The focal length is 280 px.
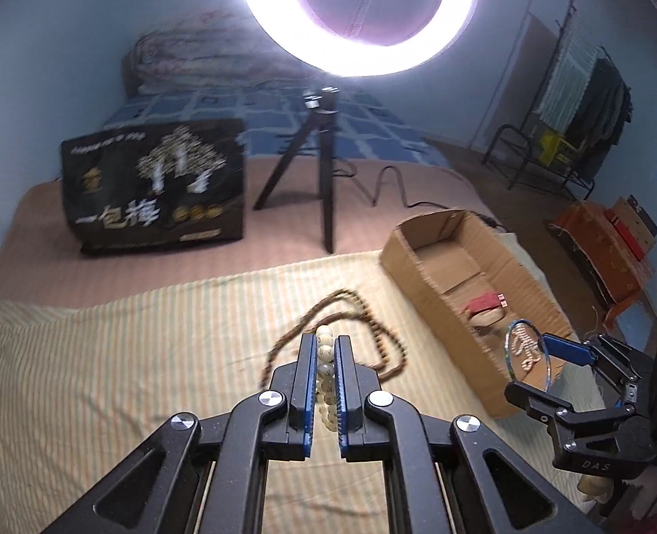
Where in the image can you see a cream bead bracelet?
(325, 340)

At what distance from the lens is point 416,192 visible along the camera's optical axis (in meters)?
0.520

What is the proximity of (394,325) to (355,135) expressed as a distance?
22.01 inches

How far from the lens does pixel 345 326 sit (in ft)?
0.966

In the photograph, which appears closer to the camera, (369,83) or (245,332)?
(245,332)

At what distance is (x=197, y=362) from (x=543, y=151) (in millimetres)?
2343

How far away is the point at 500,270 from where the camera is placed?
36.7 centimetres

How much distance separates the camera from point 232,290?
0.957 feet

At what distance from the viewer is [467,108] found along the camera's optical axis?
162.6 cm

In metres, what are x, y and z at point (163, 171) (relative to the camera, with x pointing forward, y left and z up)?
(0.260, 0.180, 0.105)

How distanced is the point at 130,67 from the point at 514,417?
4.286 feet

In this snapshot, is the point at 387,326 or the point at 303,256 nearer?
the point at 387,326

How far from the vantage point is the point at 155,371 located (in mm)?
214

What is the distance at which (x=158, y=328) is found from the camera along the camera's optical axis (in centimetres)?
24.2

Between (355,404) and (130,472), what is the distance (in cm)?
6.2

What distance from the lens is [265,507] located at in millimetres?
162

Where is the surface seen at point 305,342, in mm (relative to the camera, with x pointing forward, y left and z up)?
(112, 9, -30)

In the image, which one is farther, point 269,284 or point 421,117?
point 421,117
